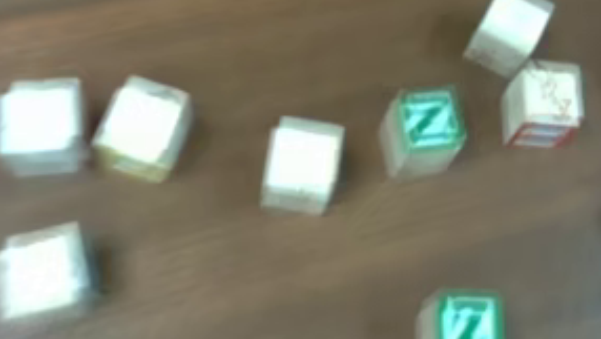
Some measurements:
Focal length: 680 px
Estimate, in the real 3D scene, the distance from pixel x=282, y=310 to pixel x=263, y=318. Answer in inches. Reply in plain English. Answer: About 0.4 inches apart.
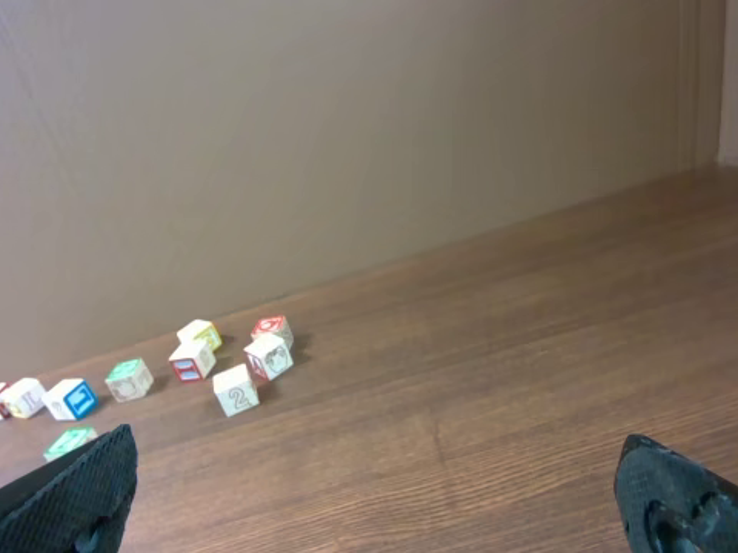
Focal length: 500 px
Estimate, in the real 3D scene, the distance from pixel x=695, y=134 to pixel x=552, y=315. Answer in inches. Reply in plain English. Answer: About 15.2 inches apart.
